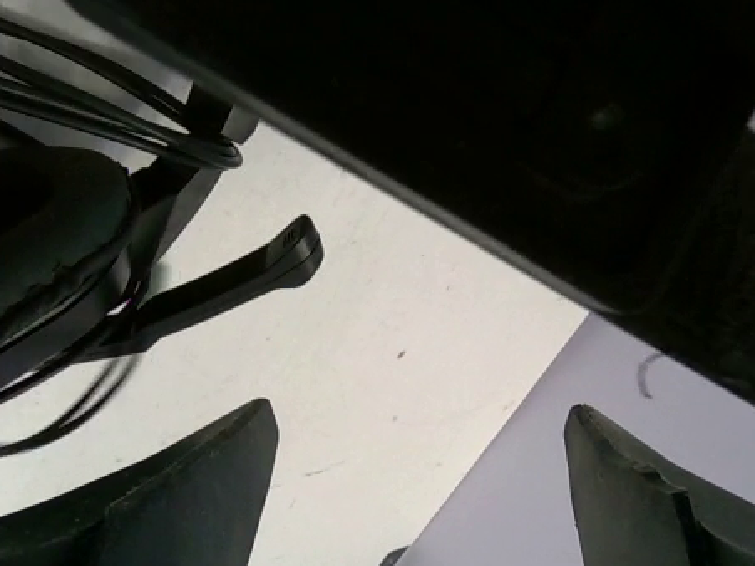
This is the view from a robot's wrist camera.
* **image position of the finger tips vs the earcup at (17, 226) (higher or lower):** lower
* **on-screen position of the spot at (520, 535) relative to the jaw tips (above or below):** below
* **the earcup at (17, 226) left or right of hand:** left
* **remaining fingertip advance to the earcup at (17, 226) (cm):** 4.8
